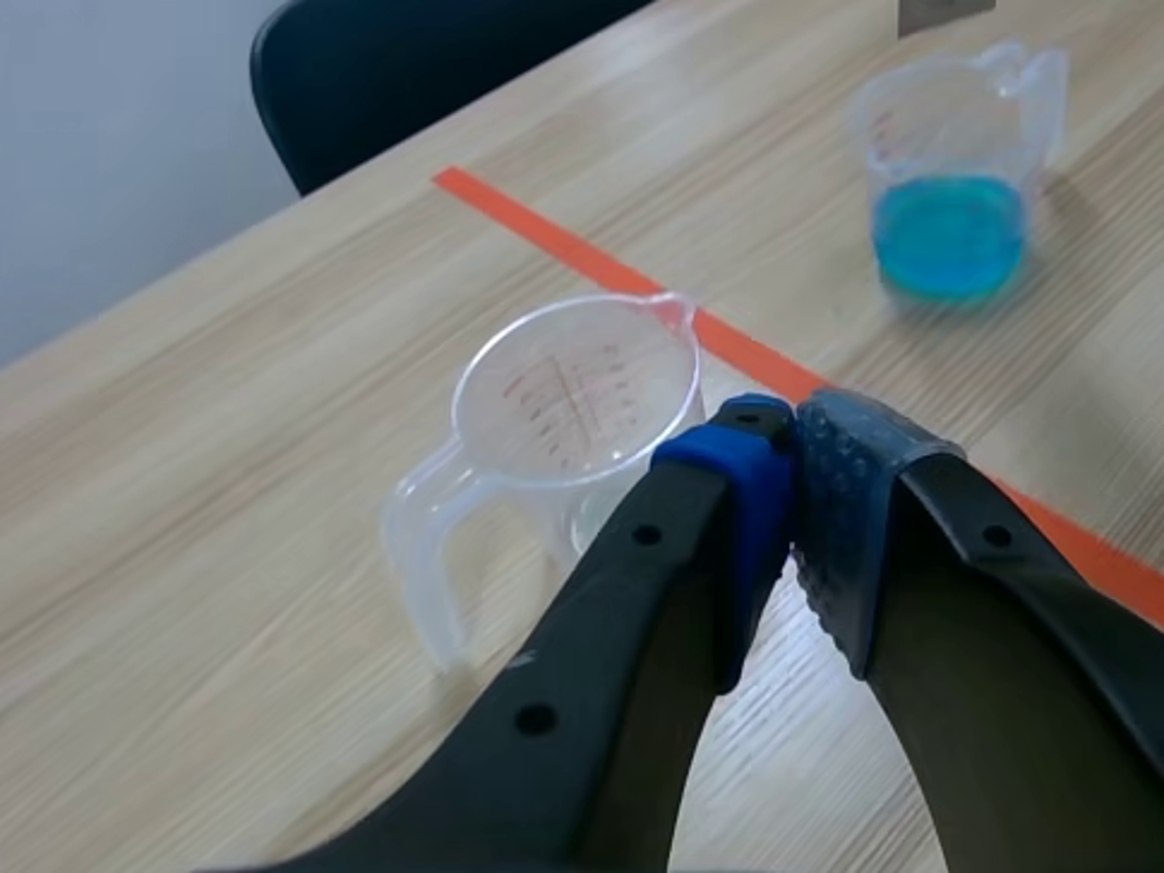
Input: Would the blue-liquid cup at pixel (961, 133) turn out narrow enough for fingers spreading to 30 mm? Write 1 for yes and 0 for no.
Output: 0
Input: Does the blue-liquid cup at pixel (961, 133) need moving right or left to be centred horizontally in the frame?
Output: Left
